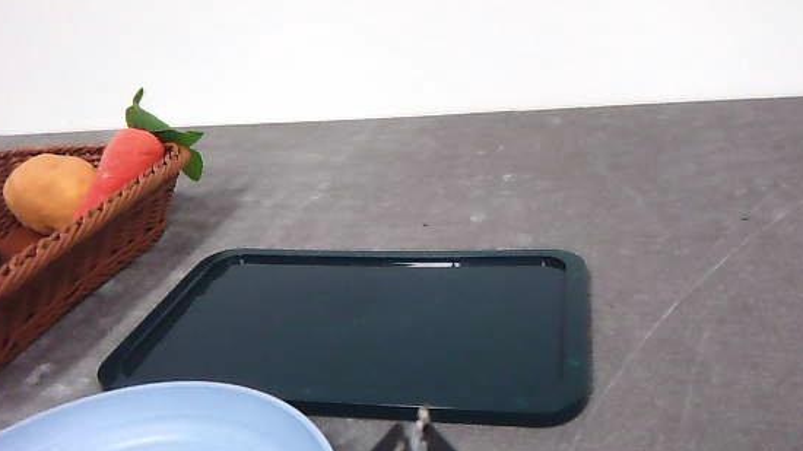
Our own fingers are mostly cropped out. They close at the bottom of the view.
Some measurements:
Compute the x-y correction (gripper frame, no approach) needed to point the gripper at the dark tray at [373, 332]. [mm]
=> left 22, down 77
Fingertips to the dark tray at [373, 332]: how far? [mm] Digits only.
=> 252
